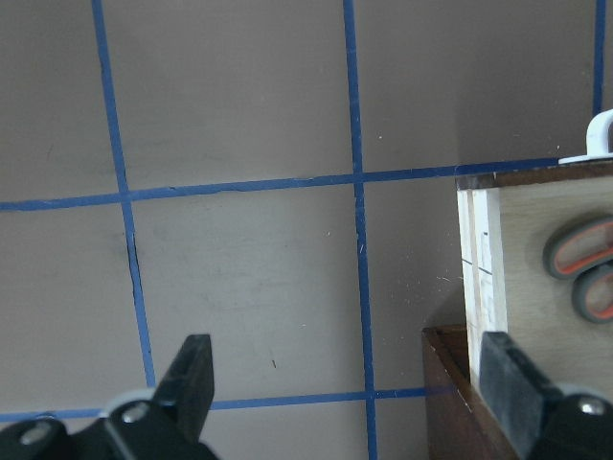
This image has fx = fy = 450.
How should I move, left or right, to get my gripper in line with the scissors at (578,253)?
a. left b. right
b.

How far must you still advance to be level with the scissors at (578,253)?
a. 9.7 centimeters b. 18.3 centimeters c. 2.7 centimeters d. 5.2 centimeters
b.

